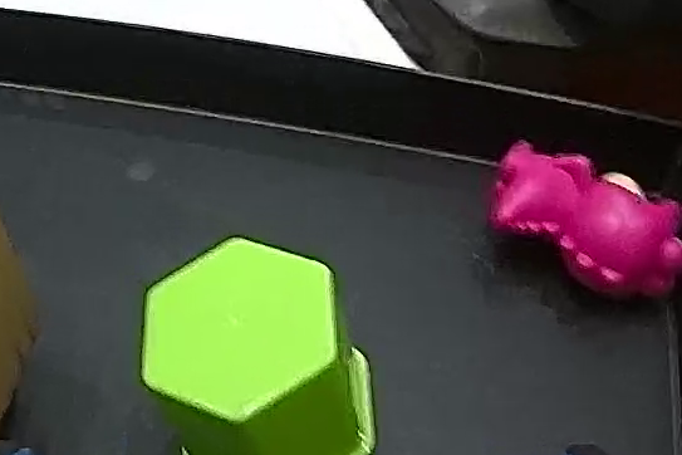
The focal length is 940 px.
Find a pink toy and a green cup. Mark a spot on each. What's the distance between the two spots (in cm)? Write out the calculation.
Pink toy: pixel (617, 236), depth ≈ 27.5 cm
Green cup: pixel (261, 385), depth ≈ 20.9 cm
Offset across the image ≈ 11.1 cm
Depth offset = 27.5 - 20.9 = 6.6 cm
Distance = sqrt(offset across the image^2 + depth offset^2) = sqrt(11.1^2 + 6.6^2) = 12.9 cm
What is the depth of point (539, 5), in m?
0.46
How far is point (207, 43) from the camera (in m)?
0.32
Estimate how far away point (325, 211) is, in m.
0.31
